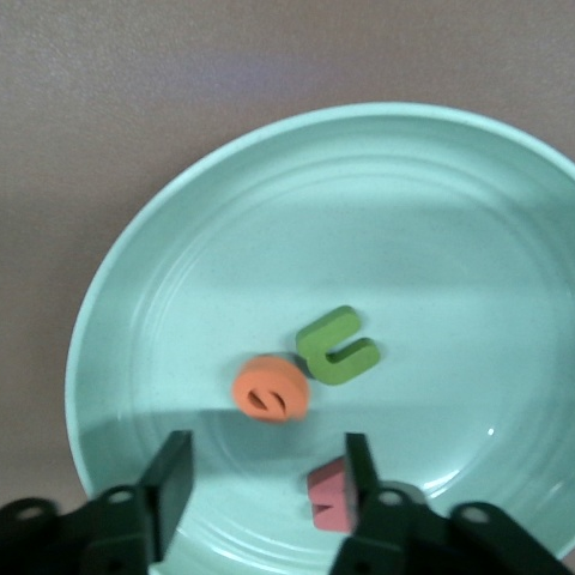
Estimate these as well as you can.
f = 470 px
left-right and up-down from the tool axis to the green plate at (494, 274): Right by 8.0 cm / up by 6.4 cm.
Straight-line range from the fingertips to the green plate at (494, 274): 10.3 cm.
